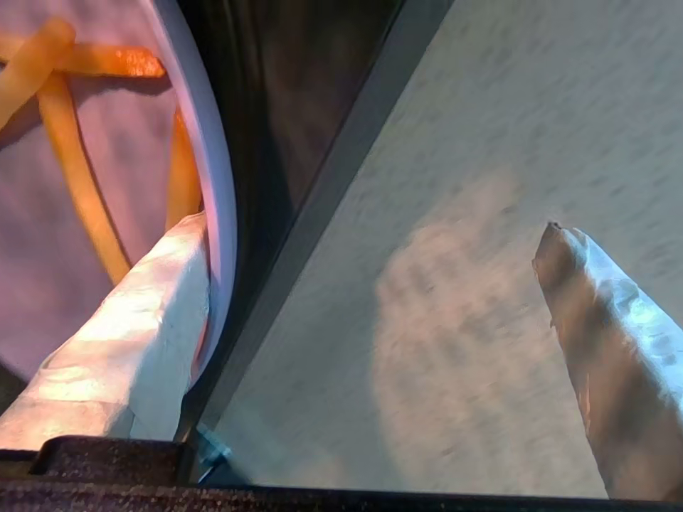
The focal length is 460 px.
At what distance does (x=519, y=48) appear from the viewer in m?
0.13

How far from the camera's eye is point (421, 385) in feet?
0.66

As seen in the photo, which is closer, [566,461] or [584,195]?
[584,195]

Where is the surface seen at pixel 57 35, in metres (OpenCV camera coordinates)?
(-0.101, -0.078, 0.160)

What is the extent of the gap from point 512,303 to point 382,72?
0.09 m

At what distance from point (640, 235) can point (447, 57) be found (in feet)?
0.26

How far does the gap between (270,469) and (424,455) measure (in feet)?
0.37

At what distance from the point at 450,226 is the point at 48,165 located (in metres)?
0.16

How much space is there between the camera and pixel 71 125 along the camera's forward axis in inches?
6.82

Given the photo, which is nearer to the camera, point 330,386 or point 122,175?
point 122,175

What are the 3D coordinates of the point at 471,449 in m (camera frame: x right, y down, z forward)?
(0.058, 0.086, 0.203)

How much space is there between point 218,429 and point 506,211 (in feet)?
0.75

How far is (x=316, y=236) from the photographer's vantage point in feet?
0.62

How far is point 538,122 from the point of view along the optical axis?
0.453ft

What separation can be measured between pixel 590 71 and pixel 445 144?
45mm

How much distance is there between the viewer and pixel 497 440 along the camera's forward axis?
194 mm

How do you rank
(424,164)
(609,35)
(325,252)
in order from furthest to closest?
(325,252), (424,164), (609,35)

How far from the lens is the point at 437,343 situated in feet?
0.61

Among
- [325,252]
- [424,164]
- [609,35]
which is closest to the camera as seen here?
[609,35]

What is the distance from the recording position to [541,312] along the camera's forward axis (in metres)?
0.16

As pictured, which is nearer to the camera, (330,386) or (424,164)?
(424,164)

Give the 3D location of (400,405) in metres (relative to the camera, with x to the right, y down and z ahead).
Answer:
(0.027, 0.069, 0.211)

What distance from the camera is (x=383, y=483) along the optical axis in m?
0.24
